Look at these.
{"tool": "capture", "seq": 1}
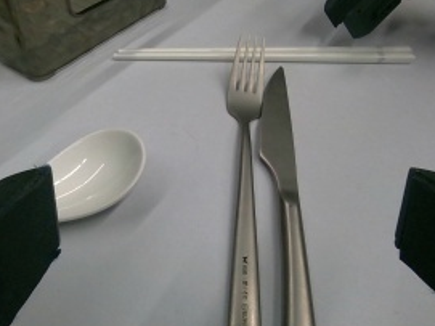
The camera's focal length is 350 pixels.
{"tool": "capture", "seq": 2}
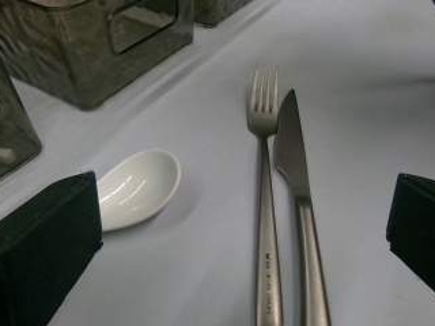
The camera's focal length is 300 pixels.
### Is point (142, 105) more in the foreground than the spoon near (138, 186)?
Nope.

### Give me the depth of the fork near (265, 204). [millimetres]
178 millimetres.

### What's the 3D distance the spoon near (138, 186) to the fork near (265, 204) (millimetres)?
79 millimetres.

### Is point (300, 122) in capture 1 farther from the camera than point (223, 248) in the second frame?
Yep.

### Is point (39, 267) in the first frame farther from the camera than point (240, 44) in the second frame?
Nope.

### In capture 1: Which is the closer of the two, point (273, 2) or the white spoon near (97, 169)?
The white spoon near (97, 169).

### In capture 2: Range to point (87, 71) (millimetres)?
207 millimetres.

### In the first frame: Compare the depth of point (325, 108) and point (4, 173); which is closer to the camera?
Point (4, 173).

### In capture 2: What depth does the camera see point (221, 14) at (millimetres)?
339 millimetres.

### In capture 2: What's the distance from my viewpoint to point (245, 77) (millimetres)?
274 millimetres.

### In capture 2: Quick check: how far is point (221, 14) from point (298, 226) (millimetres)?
273 millimetres.

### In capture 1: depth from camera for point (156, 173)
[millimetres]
185 millimetres.

